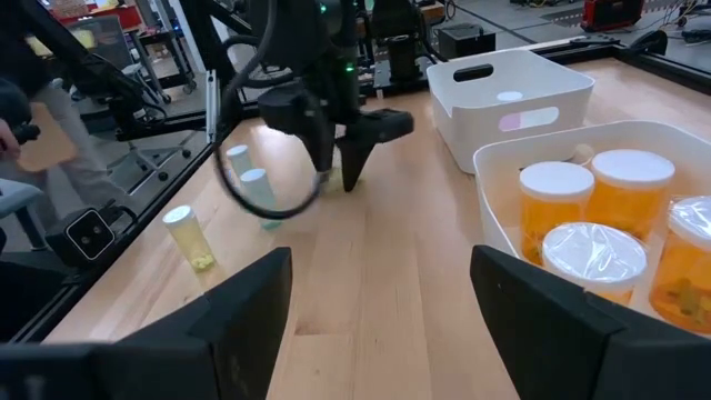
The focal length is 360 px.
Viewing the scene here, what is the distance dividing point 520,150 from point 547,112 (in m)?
0.12

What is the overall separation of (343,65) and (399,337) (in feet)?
0.82

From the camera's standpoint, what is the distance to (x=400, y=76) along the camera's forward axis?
68.0 centimetres

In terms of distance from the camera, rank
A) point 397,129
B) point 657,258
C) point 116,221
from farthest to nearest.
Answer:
point 116,221 → point 397,129 → point 657,258

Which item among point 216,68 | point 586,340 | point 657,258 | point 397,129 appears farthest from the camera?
point 216,68

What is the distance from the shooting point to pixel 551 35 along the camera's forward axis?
3105 mm

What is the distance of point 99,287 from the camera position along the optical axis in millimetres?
362

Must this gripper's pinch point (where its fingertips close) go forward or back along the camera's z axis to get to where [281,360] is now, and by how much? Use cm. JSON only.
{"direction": "forward", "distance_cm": 14.0}

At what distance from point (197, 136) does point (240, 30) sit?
0.22 meters

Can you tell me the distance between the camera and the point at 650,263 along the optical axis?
0.826 feet

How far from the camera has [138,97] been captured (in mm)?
786

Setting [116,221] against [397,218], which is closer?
[397,218]

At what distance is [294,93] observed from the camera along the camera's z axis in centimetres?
34.4

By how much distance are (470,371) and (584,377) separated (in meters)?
0.17

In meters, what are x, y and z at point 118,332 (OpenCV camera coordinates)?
(-0.201, 0.111, 0.302)

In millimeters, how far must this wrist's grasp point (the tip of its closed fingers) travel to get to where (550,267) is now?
126

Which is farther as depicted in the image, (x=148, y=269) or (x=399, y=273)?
(x=148, y=269)

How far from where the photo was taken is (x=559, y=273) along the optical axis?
7.31 inches

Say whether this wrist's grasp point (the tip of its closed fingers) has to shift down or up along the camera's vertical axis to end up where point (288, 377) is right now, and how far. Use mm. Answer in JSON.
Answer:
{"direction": "down", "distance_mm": 98}

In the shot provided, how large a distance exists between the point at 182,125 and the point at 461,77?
0.60 metres

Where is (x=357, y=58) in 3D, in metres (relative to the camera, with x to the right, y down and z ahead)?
(0.002, -0.143, 0.361)

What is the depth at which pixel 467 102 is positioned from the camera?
52.9cm

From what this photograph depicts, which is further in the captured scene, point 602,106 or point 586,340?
point 602,106

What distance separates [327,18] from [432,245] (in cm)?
20.8

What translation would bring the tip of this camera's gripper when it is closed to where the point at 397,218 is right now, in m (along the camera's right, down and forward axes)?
(0.031, -0.001, 0.253)

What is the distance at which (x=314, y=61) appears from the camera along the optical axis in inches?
12.92

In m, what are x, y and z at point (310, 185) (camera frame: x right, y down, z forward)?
(-0.057, -0.021, 0.459)
